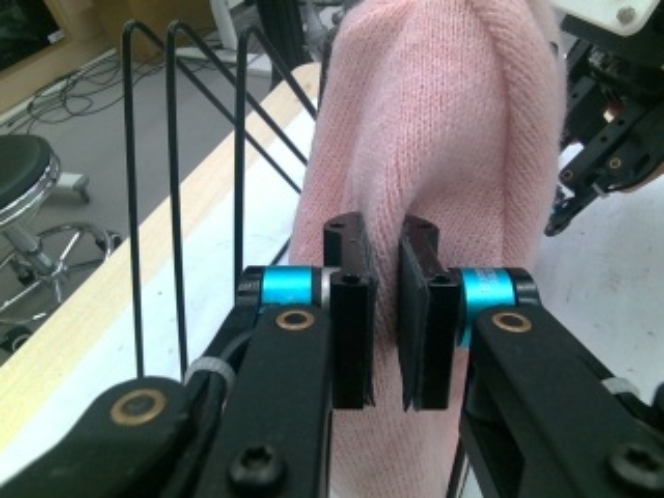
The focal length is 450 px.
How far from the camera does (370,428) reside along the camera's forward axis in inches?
4.75

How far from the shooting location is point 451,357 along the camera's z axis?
8.8 cm

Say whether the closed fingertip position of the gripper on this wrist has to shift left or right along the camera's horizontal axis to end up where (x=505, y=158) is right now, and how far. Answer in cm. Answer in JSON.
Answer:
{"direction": "right", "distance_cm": 3.7}

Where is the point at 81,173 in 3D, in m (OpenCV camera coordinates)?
(-0.880, -0.267, 1.575)

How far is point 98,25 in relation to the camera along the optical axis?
2.257m

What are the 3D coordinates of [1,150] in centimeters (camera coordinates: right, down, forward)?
(-69.4, -20.7, 93.6)

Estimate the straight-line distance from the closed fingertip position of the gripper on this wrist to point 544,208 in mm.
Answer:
56

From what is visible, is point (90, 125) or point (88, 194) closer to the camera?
point (88, 194)

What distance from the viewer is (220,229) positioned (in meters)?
0.349

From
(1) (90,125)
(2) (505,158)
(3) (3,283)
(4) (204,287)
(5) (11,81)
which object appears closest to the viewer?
(2) (505,158)

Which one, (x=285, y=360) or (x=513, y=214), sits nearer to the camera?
(x=285, y=360)

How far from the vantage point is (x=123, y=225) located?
4.416 feet

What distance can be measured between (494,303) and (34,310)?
4.213 feet

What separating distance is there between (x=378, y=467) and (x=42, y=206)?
166.9cm

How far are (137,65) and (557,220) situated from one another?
2378 mm

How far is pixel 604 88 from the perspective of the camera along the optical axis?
22.8 centimetres

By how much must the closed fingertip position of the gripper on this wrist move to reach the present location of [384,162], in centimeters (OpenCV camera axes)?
(0.2, -2.8, 0.1)

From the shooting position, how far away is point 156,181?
1.479 meters

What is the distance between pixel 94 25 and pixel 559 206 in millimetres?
2629

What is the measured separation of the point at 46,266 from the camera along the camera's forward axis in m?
1.048

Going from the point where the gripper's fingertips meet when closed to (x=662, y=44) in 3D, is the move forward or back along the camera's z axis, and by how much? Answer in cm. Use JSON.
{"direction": "forward", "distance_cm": 7.2}

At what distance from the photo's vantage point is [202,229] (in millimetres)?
352

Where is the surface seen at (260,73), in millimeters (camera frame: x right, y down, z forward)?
(-299, -733, 1870)

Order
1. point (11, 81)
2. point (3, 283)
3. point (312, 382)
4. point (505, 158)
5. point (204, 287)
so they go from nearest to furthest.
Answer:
point (312, 382)
point (505, 158)
point (204, 287)
point (3, 283)
point (11, 81)

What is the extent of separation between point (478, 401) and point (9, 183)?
1.011m

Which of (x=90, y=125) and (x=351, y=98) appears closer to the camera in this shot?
(x=351, y=98)

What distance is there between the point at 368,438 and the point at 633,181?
18.7 cm
